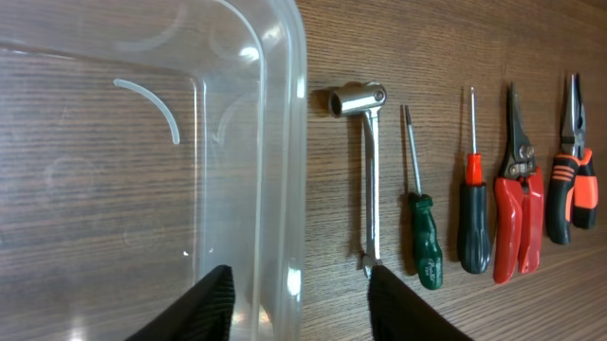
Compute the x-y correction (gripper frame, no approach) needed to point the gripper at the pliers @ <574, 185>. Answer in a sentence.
The alignment correction needed for the pliers @ <574, 185> in the gripper's frame is 10.8 inches to the right and 3.0 inches down.
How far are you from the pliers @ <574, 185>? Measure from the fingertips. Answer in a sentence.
The pliers @ <574, 185> sit 13.8 inches from the gripper's fingertips.
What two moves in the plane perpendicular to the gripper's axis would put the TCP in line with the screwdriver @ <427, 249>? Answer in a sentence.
In the end effector's frame, pointing the fingers straight at the screwdriver @ <427, 249> calls for a shift of 3.4 inches to the right and 2.8 inches down.
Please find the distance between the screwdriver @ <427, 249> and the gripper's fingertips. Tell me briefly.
Distance from the fingertips to the screwdriver @ <427, 249>: 5.9 inches.
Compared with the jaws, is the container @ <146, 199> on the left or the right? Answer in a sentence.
Horizontally, the container is offset from the gripper to the left.
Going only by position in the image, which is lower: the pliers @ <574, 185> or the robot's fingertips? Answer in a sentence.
In the image, the robot's fingertips appear lower than the pliers @ <574, 185>.
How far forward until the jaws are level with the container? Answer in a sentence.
In the pointing direction, the distance still to close between the jaws and the container is 2.3 inches.
